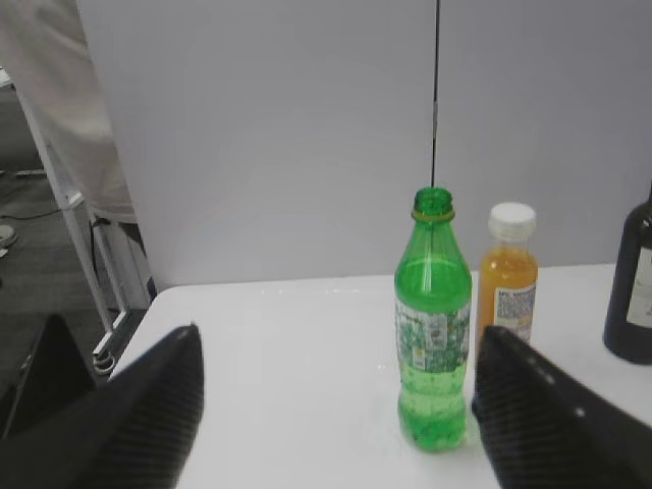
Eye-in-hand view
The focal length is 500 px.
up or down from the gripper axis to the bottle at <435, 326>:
down
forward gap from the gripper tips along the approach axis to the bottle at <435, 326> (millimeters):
233
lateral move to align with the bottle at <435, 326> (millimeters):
78 to the right
